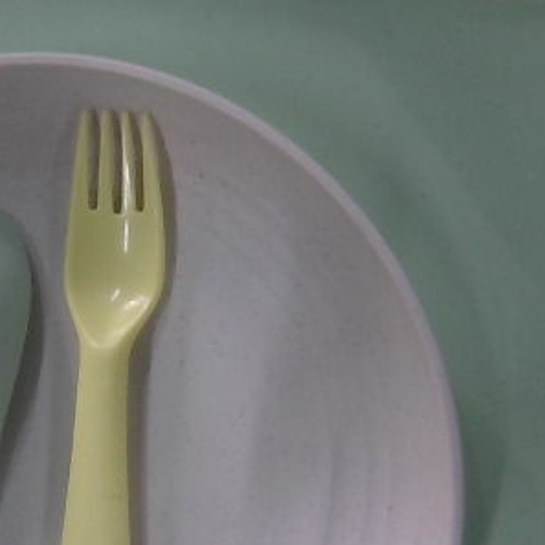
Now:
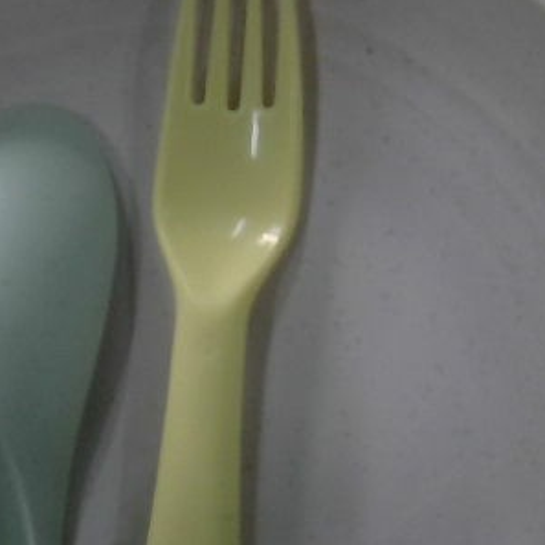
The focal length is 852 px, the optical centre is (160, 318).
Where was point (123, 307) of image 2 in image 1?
[36, 348]
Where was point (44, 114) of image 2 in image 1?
out of view
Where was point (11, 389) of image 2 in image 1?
out of view
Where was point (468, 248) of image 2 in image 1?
[270, 310]
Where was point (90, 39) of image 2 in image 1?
[14, 161]
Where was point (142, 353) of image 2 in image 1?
[48, 381]
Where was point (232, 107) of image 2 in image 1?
[116, 211]
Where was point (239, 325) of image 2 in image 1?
[115, 362]
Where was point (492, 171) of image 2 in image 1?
[283, 259]
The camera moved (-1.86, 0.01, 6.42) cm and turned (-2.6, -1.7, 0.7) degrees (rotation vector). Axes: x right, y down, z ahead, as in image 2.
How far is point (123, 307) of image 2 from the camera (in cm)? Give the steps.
Match in image 1: (36, 348)
Lens distortion: small
Corrected for the turn = (36, 348) rotated by (2.6, 1.7, -0.7) degrees = (62, 311)
Disparity in x = 62 - 123 = -61 px
Pixels from centre = 62 - 160 = -98 px
Depth = (focal length * move right - pixels from centre * move ahead) / disparity = (852 * (-1.86) - (-98) * 6.42) / (-61) = (-1584.72 - (-629.16)) / (-61) = -955.56 / (-61) = 15.7 cm
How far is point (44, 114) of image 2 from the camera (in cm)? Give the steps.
Match in image 1: out of view, so can't triangulate
Depth by eye: about 15.3 cm
